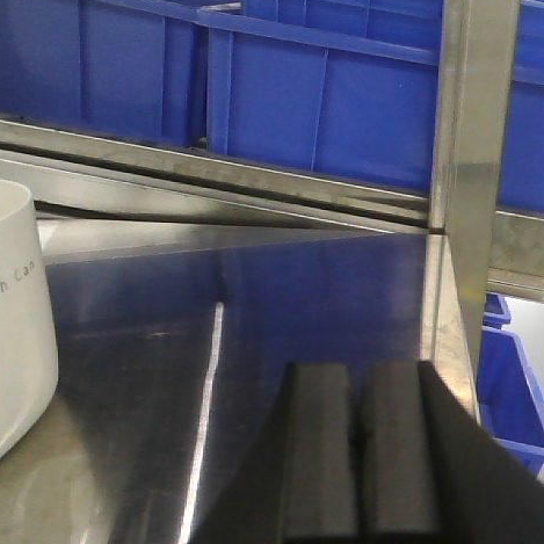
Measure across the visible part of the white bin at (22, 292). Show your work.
Actual span ≈ 12.5 cm
Opposite edges: (22, 185), (22, 436)
Span in pixels = 436 - 185 = 251 px
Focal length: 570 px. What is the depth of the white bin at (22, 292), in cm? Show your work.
Distance from the camera = focal length × actual span / span in pixels = 570 × 12.5 / 251 = 28.4 cm
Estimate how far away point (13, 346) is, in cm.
26.9
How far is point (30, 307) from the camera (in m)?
0.279
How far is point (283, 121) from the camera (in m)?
0.615
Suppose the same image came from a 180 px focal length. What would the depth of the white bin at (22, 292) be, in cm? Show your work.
Distance from the camera = focal length × actual span / span in pixels = 180 × 12.5 / 251 = 9.0 cm
